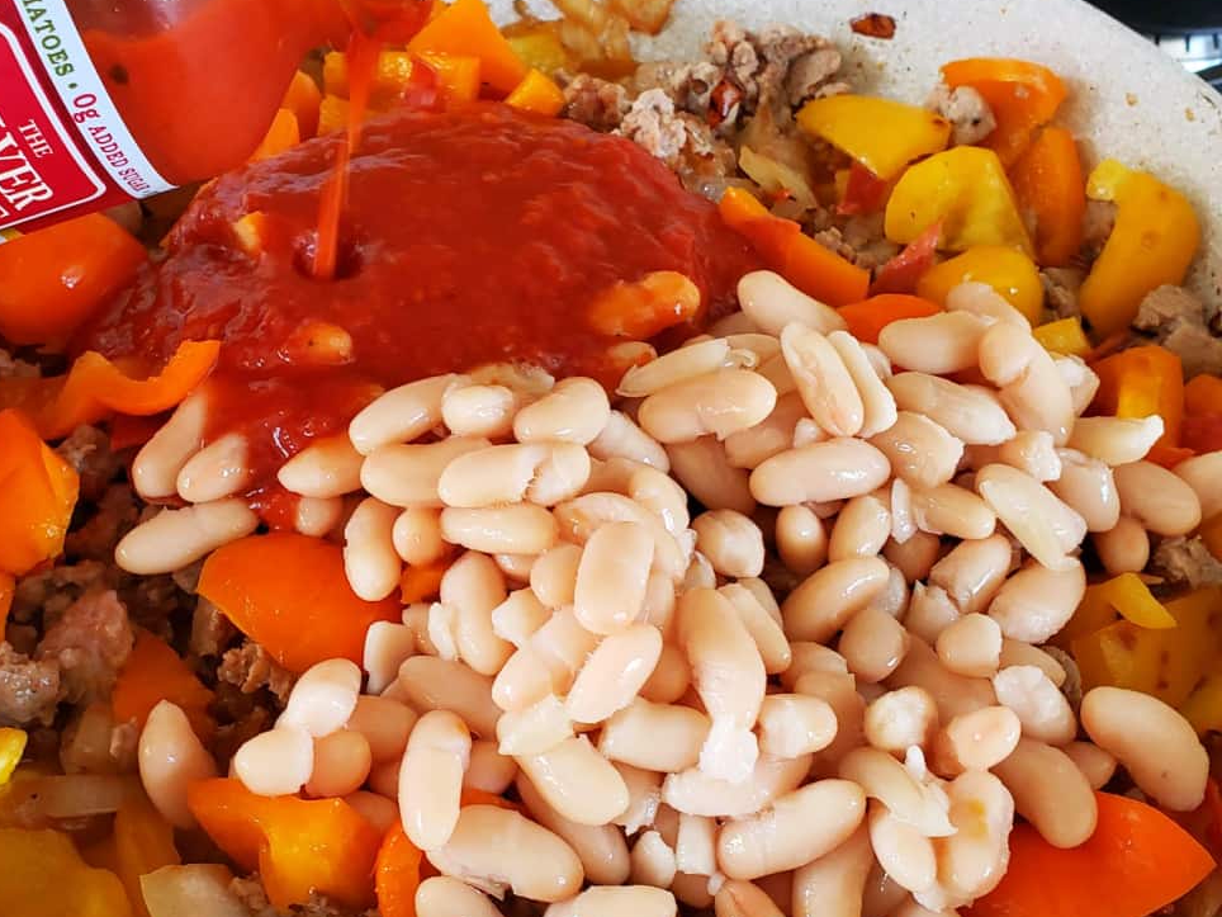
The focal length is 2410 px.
In the actual world, the pool of red sauce at (415, 264) is how far from the orange bell pepper piece at (1088, 879)?
=> approx 13.5 centimeters
Please identify which of the orange bell pepper piece at (1088, 879) and the pool of red sauce is nearest the camera.
=> The orange bell pepper piece is closer to the camera.
